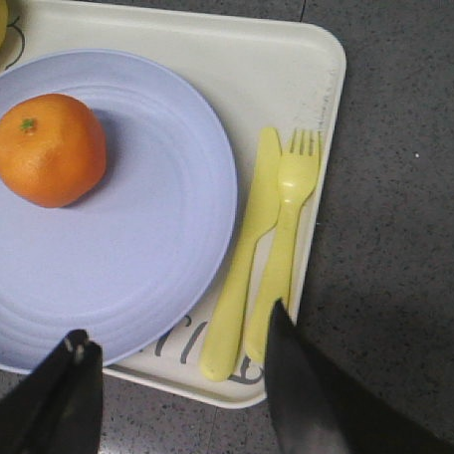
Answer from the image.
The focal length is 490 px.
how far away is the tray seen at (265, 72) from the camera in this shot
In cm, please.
Approximately 35.2 cm.
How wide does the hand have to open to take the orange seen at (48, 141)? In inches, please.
Approximately 2.8 in.
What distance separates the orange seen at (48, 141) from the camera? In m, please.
Approximately 0.291 m.
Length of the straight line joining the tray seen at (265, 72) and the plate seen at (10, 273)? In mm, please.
Approximately 228 mm.
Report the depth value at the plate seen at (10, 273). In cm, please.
Approximately 33.8 cm.
